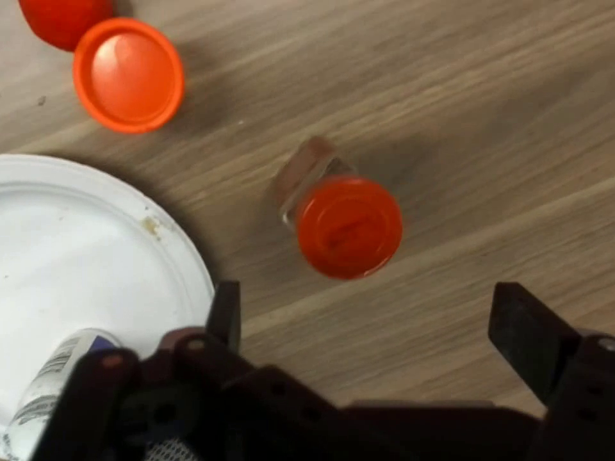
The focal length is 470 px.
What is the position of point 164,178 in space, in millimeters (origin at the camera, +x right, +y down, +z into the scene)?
(-88, -32, 285)

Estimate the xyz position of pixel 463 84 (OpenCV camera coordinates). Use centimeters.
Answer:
(9.3, -8.7, 28.8)

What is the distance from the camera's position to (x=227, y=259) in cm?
30.6

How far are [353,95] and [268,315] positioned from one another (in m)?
0.154

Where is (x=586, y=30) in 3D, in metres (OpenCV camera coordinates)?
(0.162, -0.117, 0.285)

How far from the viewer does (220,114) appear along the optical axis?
0.277 m

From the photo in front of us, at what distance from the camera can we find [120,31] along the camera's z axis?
0.210 metres

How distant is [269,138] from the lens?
0.285m

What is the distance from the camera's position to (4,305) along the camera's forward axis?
295 mm

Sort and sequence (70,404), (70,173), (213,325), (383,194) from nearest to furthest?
(70,404), (213,325), (383,194), (70,173)

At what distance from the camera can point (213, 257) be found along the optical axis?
30.4 cm

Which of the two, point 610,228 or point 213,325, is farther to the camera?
point 610,228

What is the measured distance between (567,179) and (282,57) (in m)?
0.198

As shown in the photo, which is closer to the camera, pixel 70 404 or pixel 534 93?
pixel 70 404

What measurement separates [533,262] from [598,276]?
49mm

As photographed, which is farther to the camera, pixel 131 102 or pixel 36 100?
pixel 36 100

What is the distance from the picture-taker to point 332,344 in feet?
1.099

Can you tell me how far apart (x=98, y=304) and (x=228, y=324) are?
0.700 feet

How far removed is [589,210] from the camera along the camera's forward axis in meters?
0.323

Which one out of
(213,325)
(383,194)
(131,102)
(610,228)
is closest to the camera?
(213,325)

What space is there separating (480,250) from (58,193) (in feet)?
0.885

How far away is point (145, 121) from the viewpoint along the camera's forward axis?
0.729 feet

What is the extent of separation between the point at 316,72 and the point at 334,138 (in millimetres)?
40
